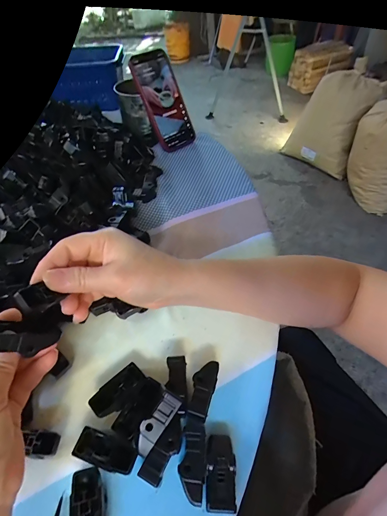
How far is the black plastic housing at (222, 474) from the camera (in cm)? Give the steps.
Edge pixels: (221, 434), (220, 513)
Real size: about 6.0 cm
Size in the image = sqrt((221 - 220)^2 + (513 - 434)^2) = 79 px
Focal length: about 290 px
Depth = focal length * real size / size in the image = 290 * 6.0 / 79 = 22.0 cm
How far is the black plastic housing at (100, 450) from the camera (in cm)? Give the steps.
Edge pixels: (78, 438), (134, 463)
Real size: about 4.9 cm
Size in the image = sqrt((134 - 78)^2 + (463 - 438)^2) = 61 px
Depth = focal length * real size / size in the image = 290 * 4.9 / 61 = 23.3 cm
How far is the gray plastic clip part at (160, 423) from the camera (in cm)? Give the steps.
Edge pixels: (177, 397), (139, 454)
Real size: about 5.3 cm
Size in the image = sqrt((177 - 139)^2 + (454 - 397)^2) = 69 px
Depth = focal length * real size / size in the image = 290 * 5.3 / 69 = 22.3 cm
